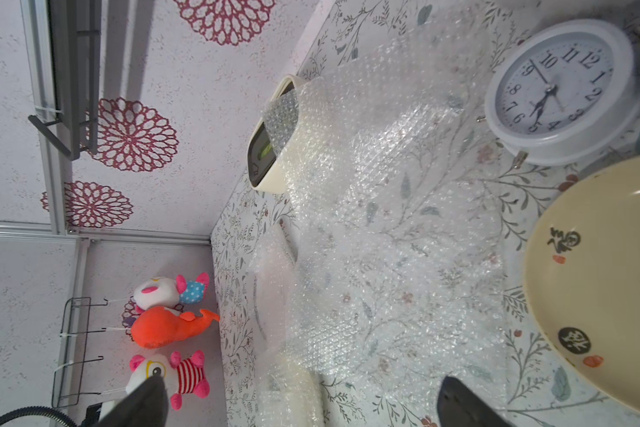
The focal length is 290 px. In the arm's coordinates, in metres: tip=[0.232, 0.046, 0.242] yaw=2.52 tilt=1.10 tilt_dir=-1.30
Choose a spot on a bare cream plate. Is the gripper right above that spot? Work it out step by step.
Bare cream plate: at (624, 265)
Going straight down, the gripper lands at: (561, 325)
Gap right in the image ≈ 0.035 m
Gap up in the image ≈ 0.042 m
Image right, in the arm's axes = (cos(yaw), sin(yaw)) = (cos(2.52), sin(2.52)) = (-0.813, 0.582)
Image up, in the arm's axes = (-sin(yaw), cos(yaw)) = (-0.582, -0.813)
Move = gap right × image right + gap up × image up = 0.035 × (-0.813, 0.582) + 0.042 × (-0.582, -0.813) = (-0.053, -0.014) m
New position = tip + move = (0.232, 0.046) + (-0.053, -0.014) = (0.179, 0.032) m
Length of the move = √((-0.053)² + (-0.014)²) = 0.055 m
Lined up (within 0.02 m)? 0.055 ≥ 0.02, so no
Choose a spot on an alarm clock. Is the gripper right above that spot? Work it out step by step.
Alarm clock: at (565, 95)
Going straight down, the gripper lands at: (561, 325)
Gap right in the image ≈ 0.023 m
Gap up in the image ≈ 0.153 m
Image right, in the arm's axes = (cos(yaw), sin(yaw)) = (cos(2.52), sin(2.52)) = (-0.813, 0.582)
Image up, in the arm's axes = (-sin(yaw), cos(yaw)) = (-0.582, -0.813)
Move = gap right × image right + gap up × image up = 0.023 × (-0.813, 0.582) + 0.153 × (-0.582, -0.813) = (-0.108, -0.111) m
New position = tip + move = (0.232, 0.046) + (-0.108, -0.111) = (0.124, -0.065) m
Length of the move = √((-0.108)² + (-0.111)²) = 0.155 m
Lined up (within 0.02 m)? 0.155 ≥ 0.02, so no
